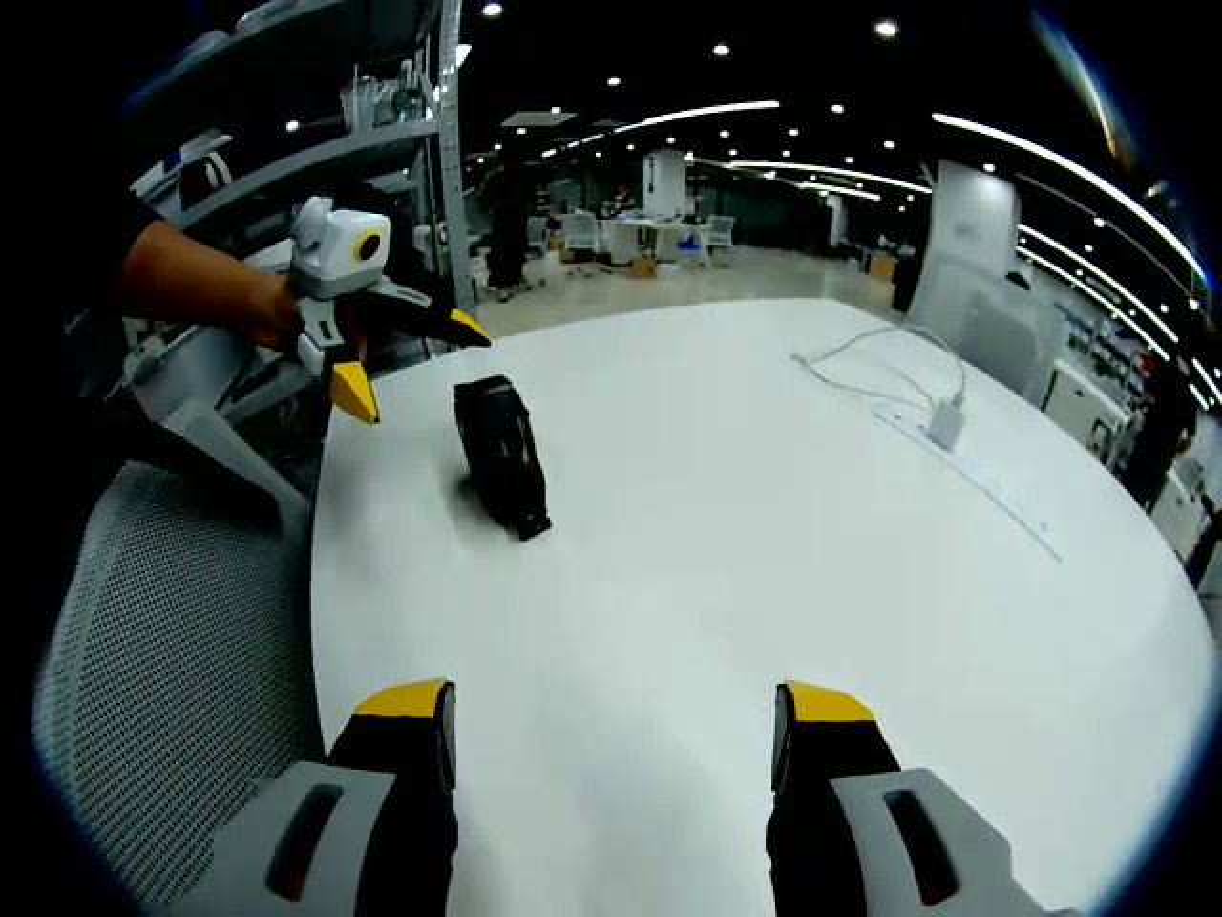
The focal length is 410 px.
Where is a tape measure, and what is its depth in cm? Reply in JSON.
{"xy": [501, 451], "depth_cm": 25.2}
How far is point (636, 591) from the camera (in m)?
0.230
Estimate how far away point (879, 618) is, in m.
0.203
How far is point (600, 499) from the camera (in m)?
0.289
